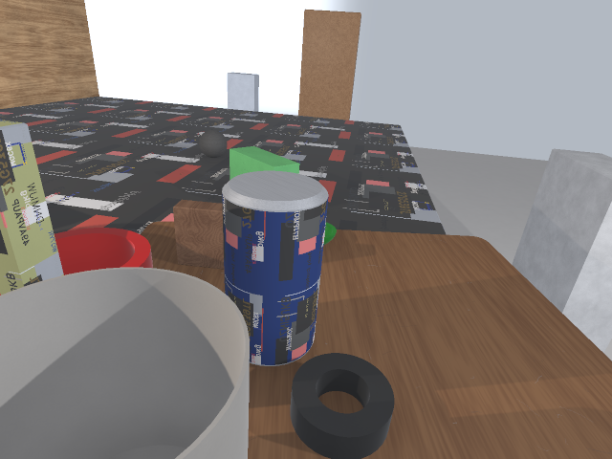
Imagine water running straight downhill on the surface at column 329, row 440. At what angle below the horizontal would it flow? 90 degrees.
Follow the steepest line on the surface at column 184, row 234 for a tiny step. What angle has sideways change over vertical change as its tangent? 0 degrees.
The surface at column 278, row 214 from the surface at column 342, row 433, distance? 120mm.
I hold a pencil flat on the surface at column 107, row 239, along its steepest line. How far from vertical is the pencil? 1 degree.
